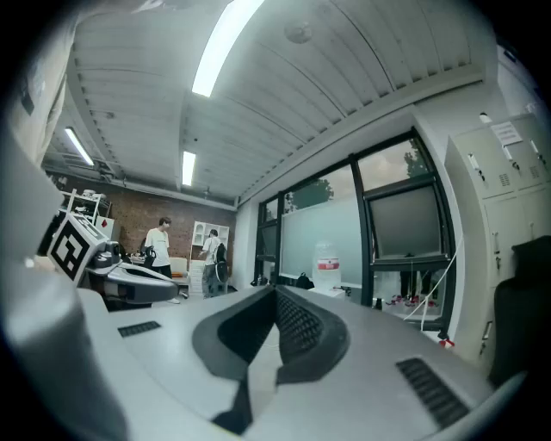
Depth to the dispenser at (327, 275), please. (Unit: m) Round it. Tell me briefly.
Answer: Somewhere near 1.1m.
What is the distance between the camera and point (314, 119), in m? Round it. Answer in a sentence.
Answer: The depth is 1.5m.
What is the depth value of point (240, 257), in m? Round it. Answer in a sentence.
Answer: I'd estimate 3.5m.
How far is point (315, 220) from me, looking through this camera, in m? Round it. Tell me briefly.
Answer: Roughly 2.1m from the viewpoint.
